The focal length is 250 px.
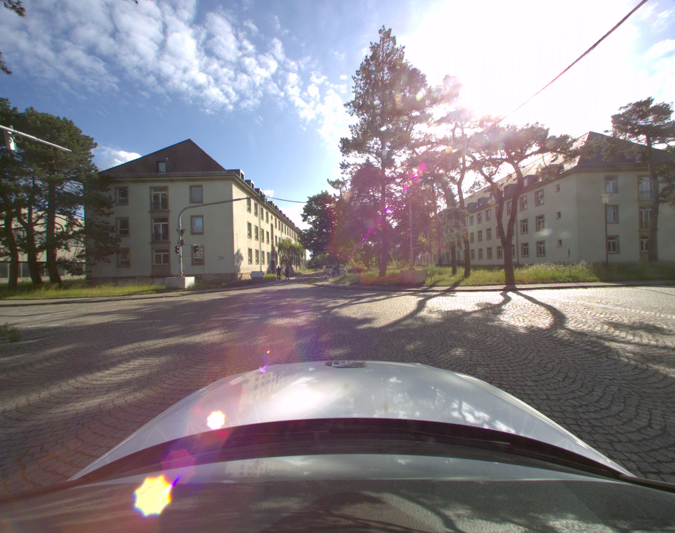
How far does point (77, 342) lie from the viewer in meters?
5.70

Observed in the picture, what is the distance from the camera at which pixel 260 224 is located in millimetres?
38533

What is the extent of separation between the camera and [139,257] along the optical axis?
93.8 feet

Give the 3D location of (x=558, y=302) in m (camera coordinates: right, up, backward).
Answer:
(7.68, -1.31, -8.95)

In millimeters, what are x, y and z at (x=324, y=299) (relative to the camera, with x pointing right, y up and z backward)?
(-804, -1533, -11500)

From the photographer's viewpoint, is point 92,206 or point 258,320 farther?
point 92,206

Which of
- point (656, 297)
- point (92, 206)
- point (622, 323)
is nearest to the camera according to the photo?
point (622, 323)

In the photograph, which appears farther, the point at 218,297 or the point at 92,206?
the point at 92,206

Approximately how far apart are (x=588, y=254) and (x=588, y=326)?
3311cm

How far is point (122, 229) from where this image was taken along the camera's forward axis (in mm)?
28753

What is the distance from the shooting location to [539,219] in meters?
35.3

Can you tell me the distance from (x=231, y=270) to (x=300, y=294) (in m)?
18.1

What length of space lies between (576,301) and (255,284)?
23.9 m

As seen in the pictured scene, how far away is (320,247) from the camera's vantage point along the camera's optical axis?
3682 cm

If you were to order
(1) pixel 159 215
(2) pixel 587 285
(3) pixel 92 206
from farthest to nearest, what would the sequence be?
(1) pixel 159 215 → (3) pixel 92 206 → (2) pixel 587 285

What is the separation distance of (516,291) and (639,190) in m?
32.1

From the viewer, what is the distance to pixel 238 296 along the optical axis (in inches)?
557

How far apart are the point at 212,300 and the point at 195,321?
5292 mm

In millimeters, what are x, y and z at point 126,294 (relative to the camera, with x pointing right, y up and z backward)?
(-14415, -1968, -16900)

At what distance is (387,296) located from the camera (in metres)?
11.8

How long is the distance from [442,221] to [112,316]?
65.0 feet

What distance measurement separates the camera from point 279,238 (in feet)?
168

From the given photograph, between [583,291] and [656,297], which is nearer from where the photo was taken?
[656,297]
